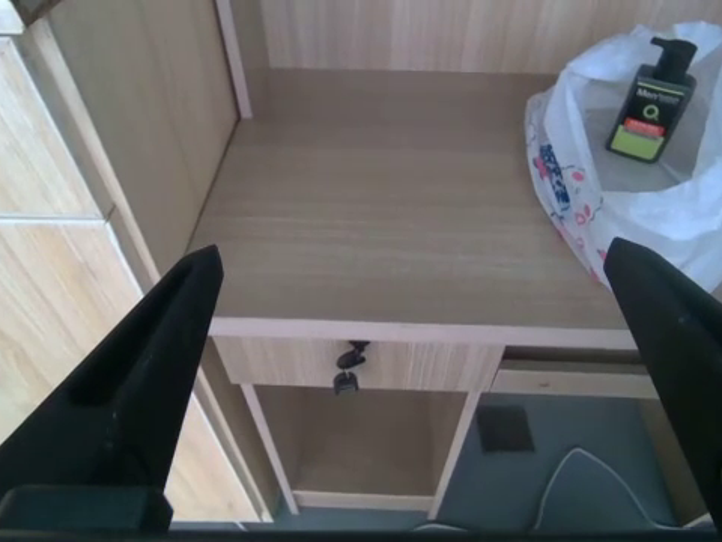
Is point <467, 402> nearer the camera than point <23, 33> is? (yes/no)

No

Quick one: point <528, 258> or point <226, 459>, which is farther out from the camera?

Point <226, 459>

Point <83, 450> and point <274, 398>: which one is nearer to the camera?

Point <83, 450>

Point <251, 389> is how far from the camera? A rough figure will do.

60 cm

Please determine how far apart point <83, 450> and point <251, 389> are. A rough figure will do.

54 cm

